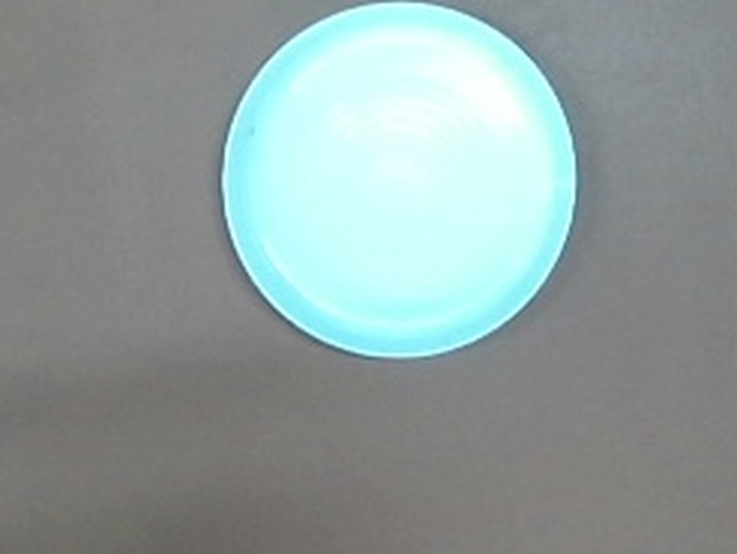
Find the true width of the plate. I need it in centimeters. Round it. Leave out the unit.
19
